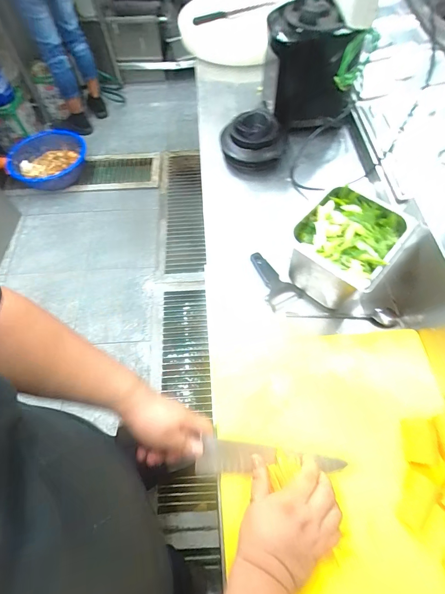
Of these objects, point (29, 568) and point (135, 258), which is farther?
point (135, 258)

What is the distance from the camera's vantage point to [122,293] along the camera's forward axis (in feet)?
5.194

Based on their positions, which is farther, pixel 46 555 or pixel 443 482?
pixel 443 482

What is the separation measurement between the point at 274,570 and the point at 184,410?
0.206 m

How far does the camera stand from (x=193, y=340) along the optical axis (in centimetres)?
145.4

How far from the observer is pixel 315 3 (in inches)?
28.12

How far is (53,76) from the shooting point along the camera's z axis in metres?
2.208

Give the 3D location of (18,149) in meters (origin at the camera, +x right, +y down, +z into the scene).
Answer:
(-1.361, -0.983, 2.078)

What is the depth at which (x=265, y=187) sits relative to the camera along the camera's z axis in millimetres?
801

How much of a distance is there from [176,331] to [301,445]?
3.506 feet

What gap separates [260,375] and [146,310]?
111.9 centimetres

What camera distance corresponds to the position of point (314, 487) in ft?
1.269

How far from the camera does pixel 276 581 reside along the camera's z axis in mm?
331

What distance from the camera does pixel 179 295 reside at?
1.571 m

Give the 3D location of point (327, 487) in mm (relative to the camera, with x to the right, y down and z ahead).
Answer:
(131, 239, 392)

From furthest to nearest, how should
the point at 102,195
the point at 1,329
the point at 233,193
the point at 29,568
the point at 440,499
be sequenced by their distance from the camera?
the point at 102,195 → the point at 233,193 → the point at 440,499 → the point at 1,329 → the point at 29,568

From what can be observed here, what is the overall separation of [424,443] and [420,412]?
41mm

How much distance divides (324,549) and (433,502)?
0.523ft

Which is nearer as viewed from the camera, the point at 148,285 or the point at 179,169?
the point at 148,285

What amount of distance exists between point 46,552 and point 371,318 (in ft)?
1.884

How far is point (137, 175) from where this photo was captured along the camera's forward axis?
6.692ft

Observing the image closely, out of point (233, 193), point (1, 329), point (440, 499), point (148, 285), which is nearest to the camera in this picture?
point (1, 329)

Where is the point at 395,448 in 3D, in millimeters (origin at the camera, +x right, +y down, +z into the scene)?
(244, 214, 440)
